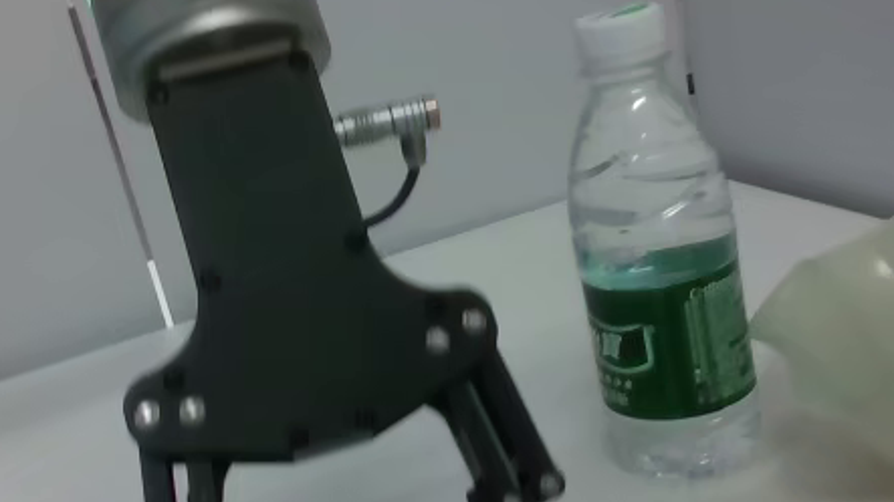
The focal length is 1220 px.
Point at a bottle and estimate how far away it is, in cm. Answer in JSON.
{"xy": [652, 224], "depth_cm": 43.7}
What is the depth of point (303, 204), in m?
0.283
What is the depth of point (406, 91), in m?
0.830
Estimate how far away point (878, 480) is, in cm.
44.3
